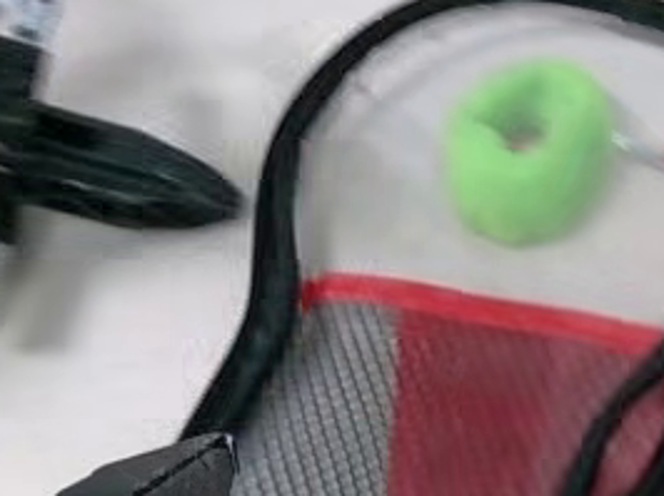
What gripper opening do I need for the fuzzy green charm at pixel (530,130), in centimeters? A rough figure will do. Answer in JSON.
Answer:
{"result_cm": 6}
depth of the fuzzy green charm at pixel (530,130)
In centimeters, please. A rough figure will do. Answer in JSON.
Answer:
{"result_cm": 36}
